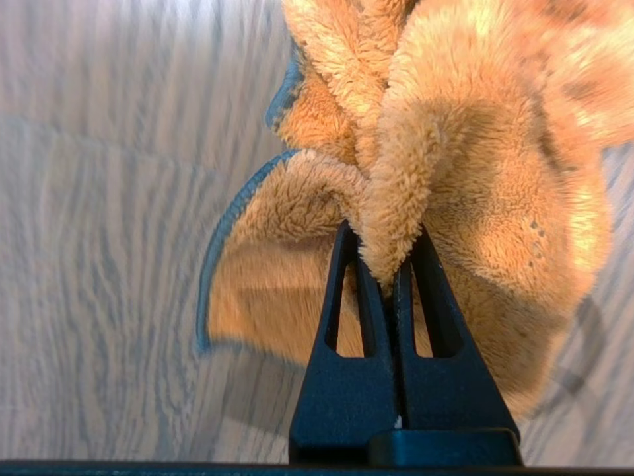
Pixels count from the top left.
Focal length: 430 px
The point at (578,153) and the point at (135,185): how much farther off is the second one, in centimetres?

The point at (135,185) sits 5.2 cm further back.

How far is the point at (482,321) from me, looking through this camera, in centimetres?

Maybe 14.1 cm.

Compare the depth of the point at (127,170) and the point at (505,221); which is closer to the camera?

The point at (505,221) is closer to the camera.

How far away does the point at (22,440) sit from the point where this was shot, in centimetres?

Around 23.1 cm.

